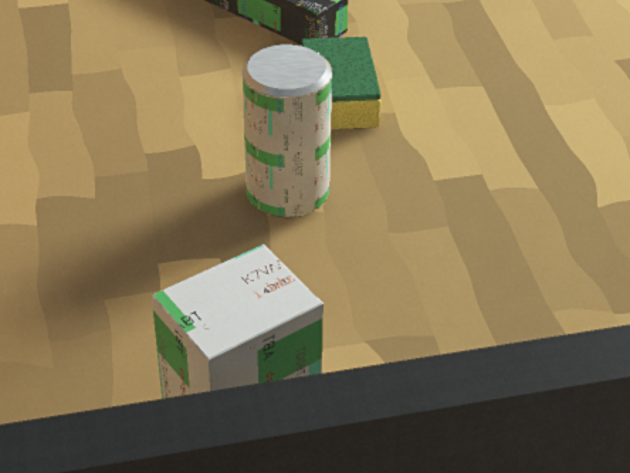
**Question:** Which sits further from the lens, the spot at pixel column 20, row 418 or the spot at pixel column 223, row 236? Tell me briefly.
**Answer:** The spot at pixel column 223, row 236 is the more distant one.

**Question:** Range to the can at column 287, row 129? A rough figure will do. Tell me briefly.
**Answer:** It's 37 inches away.

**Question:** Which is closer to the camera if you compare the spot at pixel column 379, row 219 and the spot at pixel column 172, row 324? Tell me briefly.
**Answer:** Going with the spot at pixel column 172, row 324.

